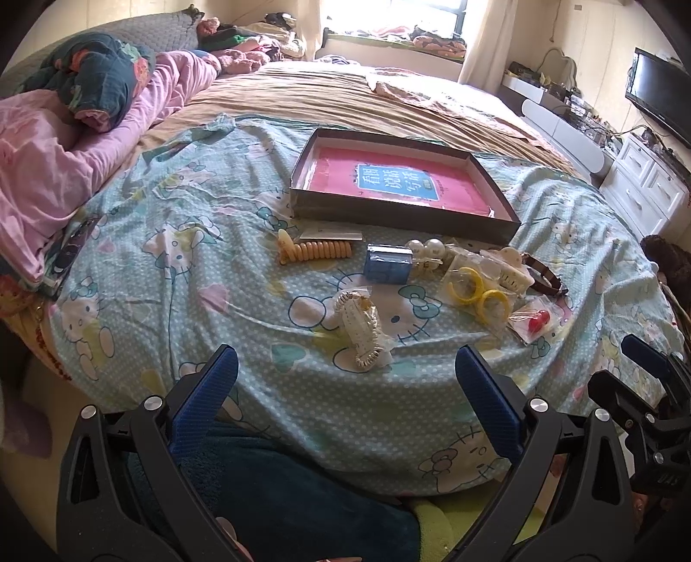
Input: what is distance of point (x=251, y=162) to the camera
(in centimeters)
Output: Around 39.8 cm.
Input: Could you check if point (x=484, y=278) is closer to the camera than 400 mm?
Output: Yes.
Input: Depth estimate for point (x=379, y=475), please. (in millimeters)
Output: Around 186 mm.
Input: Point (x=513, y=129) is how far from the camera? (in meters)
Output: Around 0.758 m.
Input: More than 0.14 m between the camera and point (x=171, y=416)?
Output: No.
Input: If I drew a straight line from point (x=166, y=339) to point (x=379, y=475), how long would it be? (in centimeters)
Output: Around 22.9 cm.
